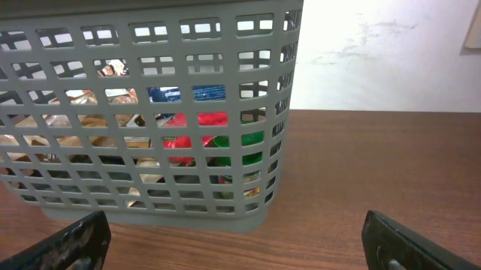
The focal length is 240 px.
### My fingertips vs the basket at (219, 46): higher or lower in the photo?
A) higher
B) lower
B)

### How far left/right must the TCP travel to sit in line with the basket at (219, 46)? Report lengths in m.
left by 0.013m

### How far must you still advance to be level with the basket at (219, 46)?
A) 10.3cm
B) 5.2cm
A)

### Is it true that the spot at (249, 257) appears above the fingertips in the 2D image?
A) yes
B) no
B)

